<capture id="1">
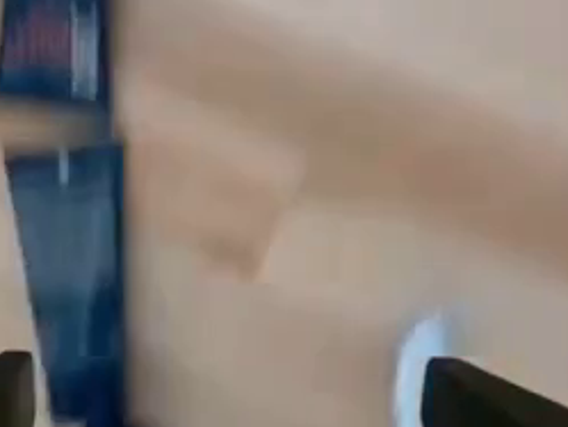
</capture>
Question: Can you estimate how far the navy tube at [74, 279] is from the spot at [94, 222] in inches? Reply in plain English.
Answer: In the real scene, the spot at [94, 222] and the navy tube at [74, 279] are separated by 0.8 inches, point to point.

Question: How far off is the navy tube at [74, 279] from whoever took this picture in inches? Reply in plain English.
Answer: Looking through the camera, the navy tube at [74, 279] is about 9.8 inches away.

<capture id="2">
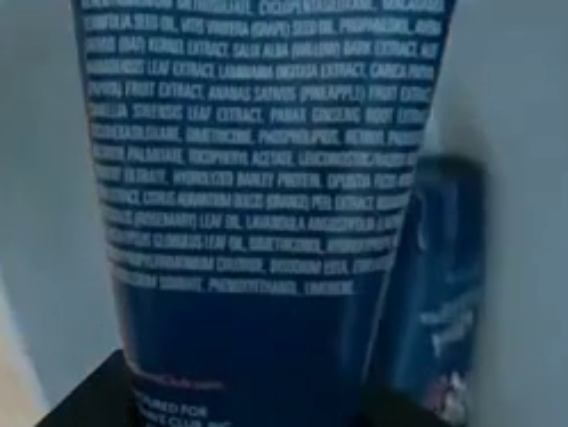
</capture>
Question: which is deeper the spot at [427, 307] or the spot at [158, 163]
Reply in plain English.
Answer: Of the spot at [427, 307] and the spot at [158, 163], the one sitting further away is the spot at [427, 307].

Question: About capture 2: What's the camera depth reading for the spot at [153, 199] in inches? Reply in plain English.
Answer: Seen from the camera, the spot at [153, 199] lies at a depth of 2.6 inches.

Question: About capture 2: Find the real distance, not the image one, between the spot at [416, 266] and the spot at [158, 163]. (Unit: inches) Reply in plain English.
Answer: A string stretched from the spot at [416, 266] to the spot at [158, 163] would measure 5.9 inches.

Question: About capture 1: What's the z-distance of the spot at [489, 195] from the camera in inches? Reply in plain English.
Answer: Along the camera's viewing axis, the spot at [489, 195] is 10.1 inches out.

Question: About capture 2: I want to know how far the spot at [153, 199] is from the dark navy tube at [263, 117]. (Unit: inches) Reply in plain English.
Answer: The segment joining the spot at [153, 199] and the dark navy tube at [263, 117] has a length of 0.5 inches.

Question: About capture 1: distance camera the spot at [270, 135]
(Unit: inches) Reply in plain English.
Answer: By my estimate, the spot at [270, 135] is 10.2 inches from the camera.

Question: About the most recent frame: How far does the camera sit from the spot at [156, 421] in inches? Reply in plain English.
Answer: Along the camera's viewing axis, the spot at [156, 421] is 2.9 inches out.

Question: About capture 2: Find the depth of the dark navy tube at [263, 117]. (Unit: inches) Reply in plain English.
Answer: The dark navy tube at [263, 117] is at a depth of 2.5 inches.

